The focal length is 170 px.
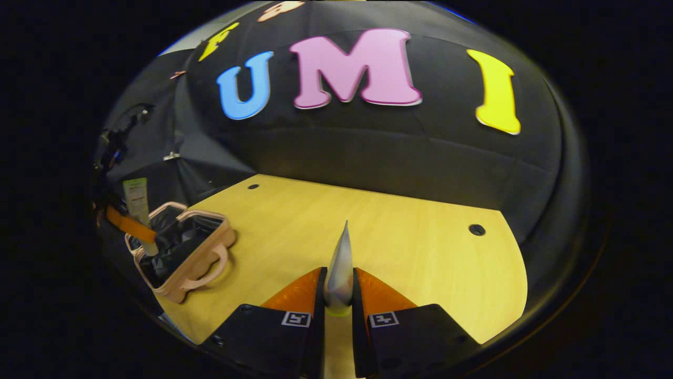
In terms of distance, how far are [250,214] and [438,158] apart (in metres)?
0.620

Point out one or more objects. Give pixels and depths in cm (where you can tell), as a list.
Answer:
- suitcase [181,258]
- slim pale tube [340,268]: 11.1 cm

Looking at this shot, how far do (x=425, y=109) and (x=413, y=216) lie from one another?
345mm

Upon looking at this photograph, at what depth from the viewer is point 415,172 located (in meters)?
0.485

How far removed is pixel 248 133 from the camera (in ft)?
2.051

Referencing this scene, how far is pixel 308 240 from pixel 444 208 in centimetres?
43.8

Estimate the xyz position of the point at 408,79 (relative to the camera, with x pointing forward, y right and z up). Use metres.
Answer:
(0.322, 0.186, 0.344)

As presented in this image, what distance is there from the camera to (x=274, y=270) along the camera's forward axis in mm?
308

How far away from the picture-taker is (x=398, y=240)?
1.243 ft

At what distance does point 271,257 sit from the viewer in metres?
0.342

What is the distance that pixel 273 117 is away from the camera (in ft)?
1.759

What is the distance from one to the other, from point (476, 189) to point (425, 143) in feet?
0.819

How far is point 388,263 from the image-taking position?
318 mm

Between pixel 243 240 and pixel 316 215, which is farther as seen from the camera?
pixel 316 215

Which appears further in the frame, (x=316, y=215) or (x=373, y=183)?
(x=373, y=183)

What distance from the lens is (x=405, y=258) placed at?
326 millimetres

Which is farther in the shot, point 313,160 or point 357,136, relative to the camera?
point 313,160

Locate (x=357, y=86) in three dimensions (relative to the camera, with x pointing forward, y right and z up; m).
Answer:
(0.383, 0.054, 0.340)
